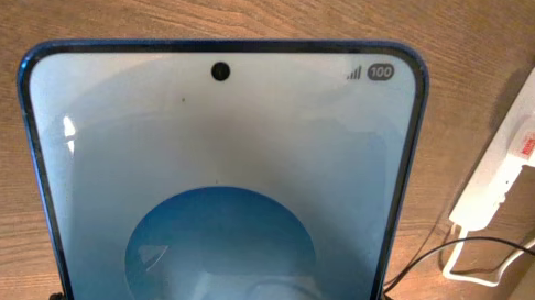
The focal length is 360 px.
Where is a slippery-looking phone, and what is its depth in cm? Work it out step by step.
Position in the image: (222, 147)
Opposite edges: (46, 212), (397, 212)
Apparent size = 397 - 46 = 351 px
True size ~ 7.3 cm
Depth = focal length * true size / apparent size = 360 * 7.3 / 351 = 7.5 cm
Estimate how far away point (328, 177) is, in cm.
7.0
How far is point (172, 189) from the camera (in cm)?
7.2
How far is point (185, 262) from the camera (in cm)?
7.9
